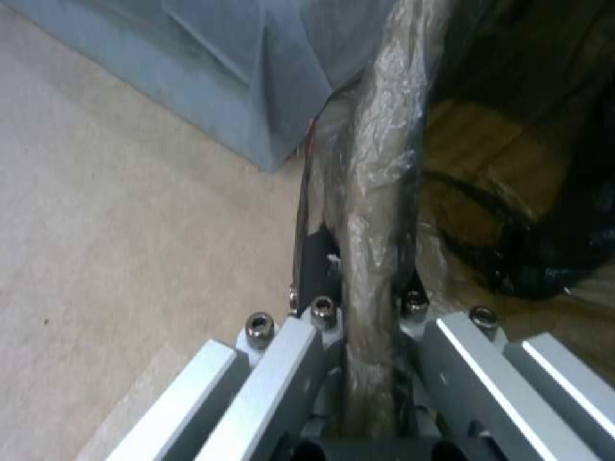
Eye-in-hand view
[request] Find the depth of the spot at column 286, row 175. Measure in cm. A rough figure will do.
[reply] Approximately 69 cm.
[request] Less than 100 cm from the camera: is that where the spot at column 146, row 146 is? (Y/N)
[reply] Y
[request] What's the distance to the spot at column 278, row 213 from the camera position (cm)? A rough figure will do.
[reply] It's 64 cm away.
[request] How far into the scene is the spot at column 166, row 151, counting from the camera (cm)? A rough figure will do.
[reply] Depth: 73 cm.
[request] the depth at the spot at column 108, row 46 (cm)? A rough figure will do.
[reply] Close to 81 cm.
[request] Let me know the depth of the spot at column 164, row 98. Measure in cm. A rough figure will do.
[reply] That's 78 cm.
